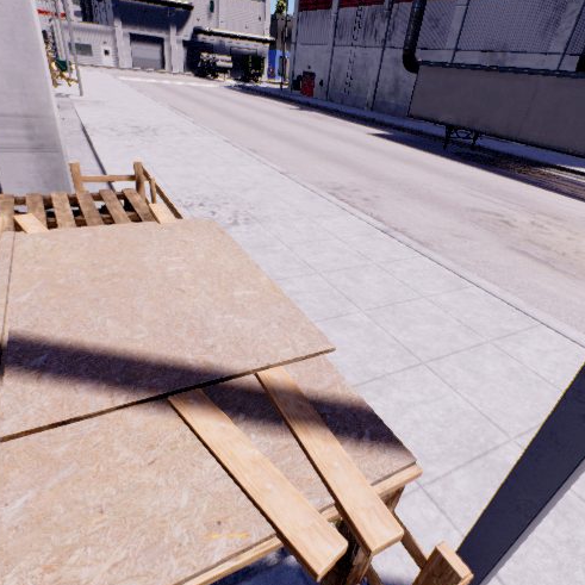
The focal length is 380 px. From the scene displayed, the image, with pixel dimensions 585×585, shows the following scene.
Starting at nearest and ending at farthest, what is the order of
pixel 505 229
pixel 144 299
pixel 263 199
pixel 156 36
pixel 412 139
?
pixel 144 299, pixel 263 199, pixel 505 229, pixel 412 139, pixel 156 36

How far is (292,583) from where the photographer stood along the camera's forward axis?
2.45 meters

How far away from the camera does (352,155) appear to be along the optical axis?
701 inches

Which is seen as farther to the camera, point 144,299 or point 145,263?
point 145,263

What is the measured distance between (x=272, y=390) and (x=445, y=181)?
1530cm

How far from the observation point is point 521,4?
24.7m

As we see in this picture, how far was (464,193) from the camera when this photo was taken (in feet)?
44.9

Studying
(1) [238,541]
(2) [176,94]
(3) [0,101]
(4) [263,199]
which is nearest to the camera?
(1) [238,541]

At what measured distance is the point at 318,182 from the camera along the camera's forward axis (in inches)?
508

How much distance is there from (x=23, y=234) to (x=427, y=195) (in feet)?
39.9

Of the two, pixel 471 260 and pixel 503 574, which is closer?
pixel 503 574

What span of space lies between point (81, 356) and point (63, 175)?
544 cm

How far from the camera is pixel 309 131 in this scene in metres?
23.0

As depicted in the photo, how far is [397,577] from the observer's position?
2549 mm

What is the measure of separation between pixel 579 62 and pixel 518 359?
23633 millimetres

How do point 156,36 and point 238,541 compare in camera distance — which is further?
point 156,36

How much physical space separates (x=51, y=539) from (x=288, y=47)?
95.0 meters

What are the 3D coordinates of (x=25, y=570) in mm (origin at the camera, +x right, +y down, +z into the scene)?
(-780, 812, 1055)

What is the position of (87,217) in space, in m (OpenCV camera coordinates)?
(-2.44, -0.88, 4.58)

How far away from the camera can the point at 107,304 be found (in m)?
2.17

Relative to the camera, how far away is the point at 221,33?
2526 inches

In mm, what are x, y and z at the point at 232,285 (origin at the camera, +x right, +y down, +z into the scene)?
(-393, -39, 2509)

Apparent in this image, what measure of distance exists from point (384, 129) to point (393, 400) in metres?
27.4
